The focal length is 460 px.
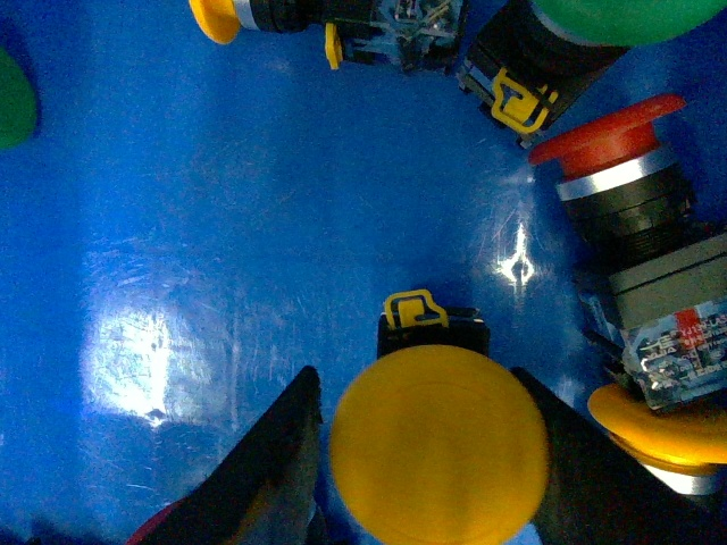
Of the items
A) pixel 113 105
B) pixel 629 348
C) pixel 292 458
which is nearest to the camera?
pixel 292 458

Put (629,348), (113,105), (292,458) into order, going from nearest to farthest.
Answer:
(292,458) → (629,348) → (113,105)

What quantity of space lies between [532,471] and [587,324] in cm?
7.8

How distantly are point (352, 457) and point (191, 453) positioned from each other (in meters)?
0.112

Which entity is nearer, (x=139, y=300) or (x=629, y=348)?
(x=629, y=348)

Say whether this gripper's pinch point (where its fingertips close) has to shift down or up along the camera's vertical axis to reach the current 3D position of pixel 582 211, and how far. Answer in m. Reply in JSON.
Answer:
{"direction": "up", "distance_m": 0.036}

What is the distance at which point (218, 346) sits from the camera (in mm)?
159

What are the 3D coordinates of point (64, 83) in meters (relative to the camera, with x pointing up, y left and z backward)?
(0.069, 0.106, -0.159)

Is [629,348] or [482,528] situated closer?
[482,528]

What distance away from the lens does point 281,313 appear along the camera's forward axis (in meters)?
0.154

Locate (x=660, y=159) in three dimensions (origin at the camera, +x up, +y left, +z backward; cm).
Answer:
(2.8, -7.0, -10.5)

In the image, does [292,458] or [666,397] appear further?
[666,397]

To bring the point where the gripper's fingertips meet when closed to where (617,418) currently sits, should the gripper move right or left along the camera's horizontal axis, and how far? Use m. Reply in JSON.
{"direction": "right", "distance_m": 0.055}

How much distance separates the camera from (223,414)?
16.2 cm

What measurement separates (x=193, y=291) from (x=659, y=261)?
5.53 inches

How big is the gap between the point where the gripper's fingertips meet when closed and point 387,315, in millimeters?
15

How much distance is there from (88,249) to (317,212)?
8.7 cm

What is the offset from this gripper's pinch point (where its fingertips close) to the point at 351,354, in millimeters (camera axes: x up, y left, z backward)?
(-7, 14, -50)

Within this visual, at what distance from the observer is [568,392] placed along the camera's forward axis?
14.2 centimetres

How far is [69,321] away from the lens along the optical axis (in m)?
0.167

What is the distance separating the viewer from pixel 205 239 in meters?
0.156

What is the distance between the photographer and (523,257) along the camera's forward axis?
14.1 centimetres

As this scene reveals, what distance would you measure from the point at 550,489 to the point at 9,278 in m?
0.192

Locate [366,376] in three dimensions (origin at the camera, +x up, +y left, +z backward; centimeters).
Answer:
(-1.8, 0.0, -8.4)

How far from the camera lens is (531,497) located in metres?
0.075

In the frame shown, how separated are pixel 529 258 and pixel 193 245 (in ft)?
0.368

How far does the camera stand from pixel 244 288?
0.156m
